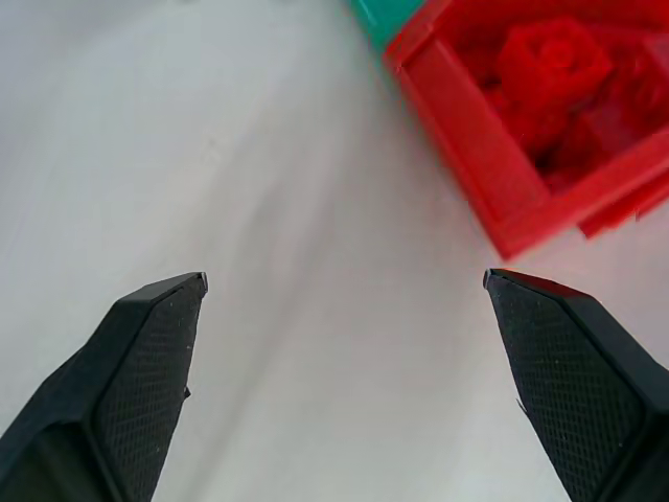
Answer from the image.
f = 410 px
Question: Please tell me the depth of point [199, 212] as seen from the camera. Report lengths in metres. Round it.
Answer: 0.20 m

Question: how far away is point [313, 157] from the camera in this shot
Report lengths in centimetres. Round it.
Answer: 22 cm

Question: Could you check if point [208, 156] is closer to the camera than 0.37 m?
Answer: yes

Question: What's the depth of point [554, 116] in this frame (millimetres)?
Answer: 161 mm

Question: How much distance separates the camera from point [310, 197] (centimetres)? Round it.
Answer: 21 cm

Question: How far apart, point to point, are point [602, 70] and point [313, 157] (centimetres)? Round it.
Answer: 13 cm

